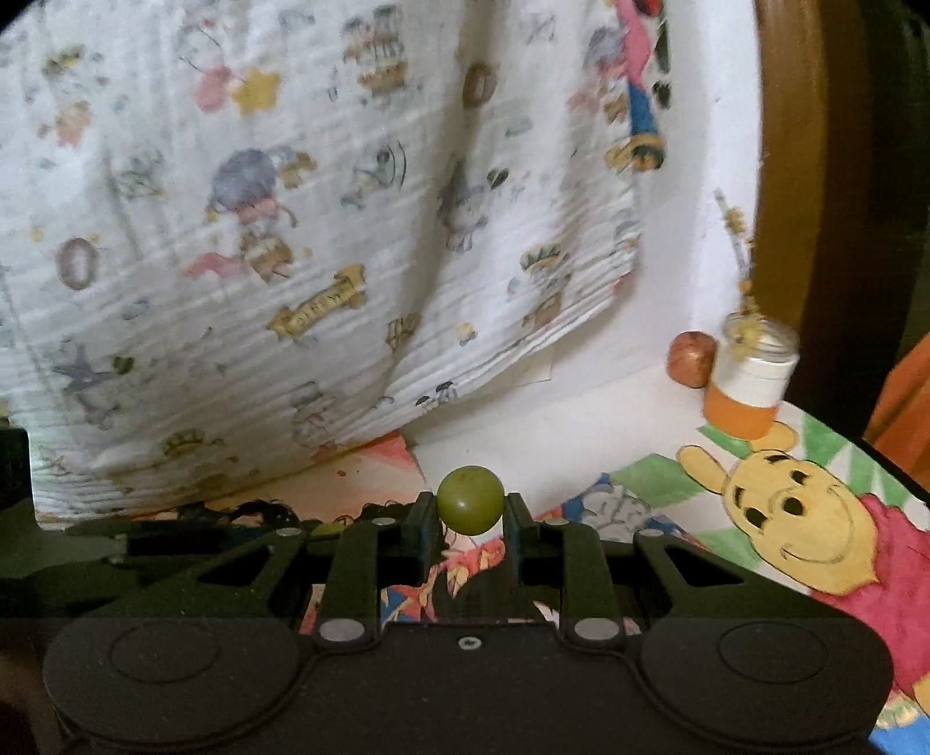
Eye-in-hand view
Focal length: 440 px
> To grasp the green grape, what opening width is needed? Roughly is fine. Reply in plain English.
I'd say 2 cm.
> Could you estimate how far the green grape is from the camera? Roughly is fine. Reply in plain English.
14 cm.
